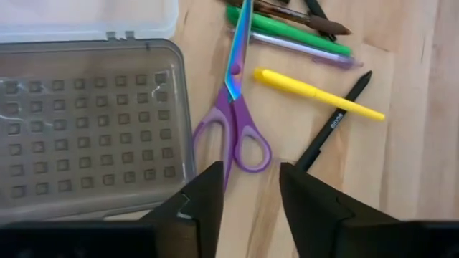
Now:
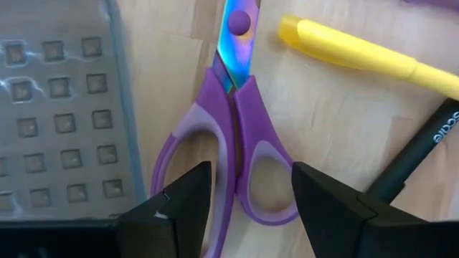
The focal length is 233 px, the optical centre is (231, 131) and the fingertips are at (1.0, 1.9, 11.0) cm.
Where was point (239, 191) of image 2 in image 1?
[235, 153]
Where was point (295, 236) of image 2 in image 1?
[267, 180]
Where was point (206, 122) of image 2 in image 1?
[219, 116]
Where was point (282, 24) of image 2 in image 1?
[255, 71]
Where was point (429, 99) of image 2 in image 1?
[328, 108]
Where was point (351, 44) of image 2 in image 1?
[287, 81]
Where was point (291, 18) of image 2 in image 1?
[259, 68]
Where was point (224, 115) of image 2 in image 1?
[228, 112]
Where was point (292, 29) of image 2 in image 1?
[260, 73]
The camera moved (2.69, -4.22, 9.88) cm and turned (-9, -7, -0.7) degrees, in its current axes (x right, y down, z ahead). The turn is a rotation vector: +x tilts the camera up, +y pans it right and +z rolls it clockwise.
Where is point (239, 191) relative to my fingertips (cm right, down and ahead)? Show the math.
In image 1: (235, 153)
Lens distortion: small
With the camera's turn undone = (235, 153) rotated by (9, 7, 0.7) degrees = (264, 117)
Shift in y = 117 - 191 = -74 px
Pixels from centre = 117 - 131 = -14 px
Depth = (focal length * move down - pixels from centre * move ahead) / shift = (233 * (-4.22) - (-14) * 9.88) / (-74) = (-983.26 - (-138.32)) / (-74) = -844.94 / (-74) = 11.4 cm
Right of the camera = (x - centre x) * depth / focal length = (239 - 231) * 11.4 / 233 = 0.4 cm
Down from the camera = (y - centre y) * depth / focal length = (191 - 131) * 11.4 / 233 = 2.9 cm
From the fingertips = (right, down, depth) - fingertips = (0.4, 2.9, 11.4) - (1.0, 1.9, 11.0) = (-0.6, 1.0, 0.4) cm
Between the fingers? maybe
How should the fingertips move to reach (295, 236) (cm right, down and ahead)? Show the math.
In image 1: (267, 180)
Lens distortion: small
With the camera's turn undone = (267, 180) rotated by (9, 7, 0.7) degrees = (295, 144)
Shift in y = 144 - 236 = -92 px
Pixels from centre = 144 - 131 = 13 px
Depth = (focal length * move down - pixels from centre * move ahead) / shift = (233 * (-4.22) - 13 * 9.88) / (-92) = (-983.26 - 128.44) / (-92) = -1111.7 / (-92) = 12.1 cm
Right of the camera = (x - centre x) * depth / focal length = (295 - 231) * 12.1 / 233 = 3.3 cm
Down from the camera = (y - centre y) * depth / focal length = (236 - 131) * 12.1 / 233 = 5.5 cm
From the fingertips = (right, down, depth) - fingertips = (3.3, 5.5, 12.1) - (1.0, 1.9, 11.0) = (2.3, 3.6, 1.1) cm
Between the fingers? no
